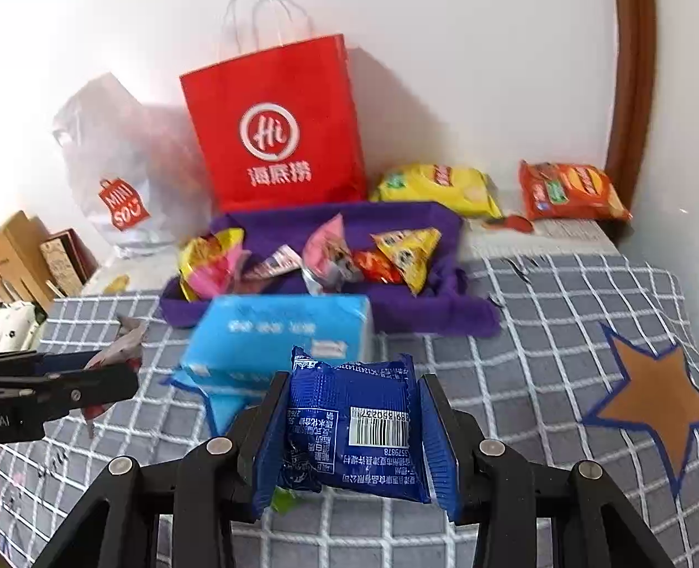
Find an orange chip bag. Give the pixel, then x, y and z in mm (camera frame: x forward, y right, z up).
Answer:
(568, 190), at (444, 344, 150)

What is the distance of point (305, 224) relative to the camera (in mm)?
494

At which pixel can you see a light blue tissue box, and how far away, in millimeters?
(283, 339), 264 millimeters

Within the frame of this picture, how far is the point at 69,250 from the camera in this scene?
700 mm

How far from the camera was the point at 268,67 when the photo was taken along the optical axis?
36.0cm

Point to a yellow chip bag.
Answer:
(438, 187)

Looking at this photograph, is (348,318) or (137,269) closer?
(348,318)

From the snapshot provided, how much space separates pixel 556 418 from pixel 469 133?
1.473 ft

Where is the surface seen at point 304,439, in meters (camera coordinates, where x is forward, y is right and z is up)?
(0.097, -0.014, -0.048)

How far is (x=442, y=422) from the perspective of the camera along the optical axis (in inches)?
3.40

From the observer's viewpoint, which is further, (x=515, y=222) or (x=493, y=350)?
(x=515, y=222)

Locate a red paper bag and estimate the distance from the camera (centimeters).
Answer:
(278, 135), 42.6 centimeters

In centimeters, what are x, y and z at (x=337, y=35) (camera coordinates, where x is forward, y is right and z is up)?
(33.9, -1.6, 30.5)

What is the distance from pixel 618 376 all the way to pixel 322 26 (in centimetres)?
57.5

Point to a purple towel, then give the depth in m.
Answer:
[416,306], 0.307 m

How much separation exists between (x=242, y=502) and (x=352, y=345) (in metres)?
0.194

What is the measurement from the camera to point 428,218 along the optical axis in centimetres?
44.4

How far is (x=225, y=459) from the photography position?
71 millimetres

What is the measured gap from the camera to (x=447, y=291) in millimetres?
312

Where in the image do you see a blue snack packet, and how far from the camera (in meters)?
[352,431], 0.096 meters

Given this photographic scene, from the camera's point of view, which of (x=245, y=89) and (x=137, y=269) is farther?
(x=137, y=269)

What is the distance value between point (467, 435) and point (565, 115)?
0.589 meters

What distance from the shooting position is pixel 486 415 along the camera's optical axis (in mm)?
247
